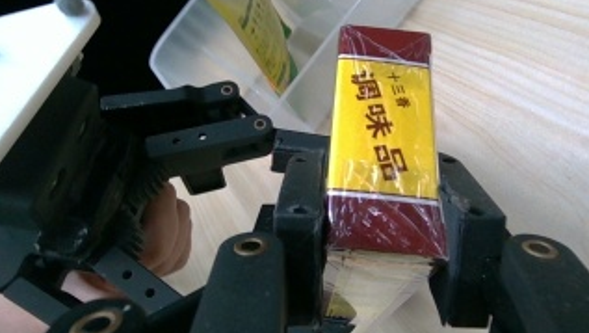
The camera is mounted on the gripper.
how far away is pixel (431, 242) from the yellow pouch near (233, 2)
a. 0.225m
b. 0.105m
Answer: a
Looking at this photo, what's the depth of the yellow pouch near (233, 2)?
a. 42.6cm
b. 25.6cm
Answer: b
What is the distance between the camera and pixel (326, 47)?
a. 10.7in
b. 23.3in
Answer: a
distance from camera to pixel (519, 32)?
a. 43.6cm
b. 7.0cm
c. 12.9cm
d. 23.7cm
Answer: d
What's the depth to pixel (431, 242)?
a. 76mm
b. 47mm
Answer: a
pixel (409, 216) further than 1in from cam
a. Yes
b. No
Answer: a
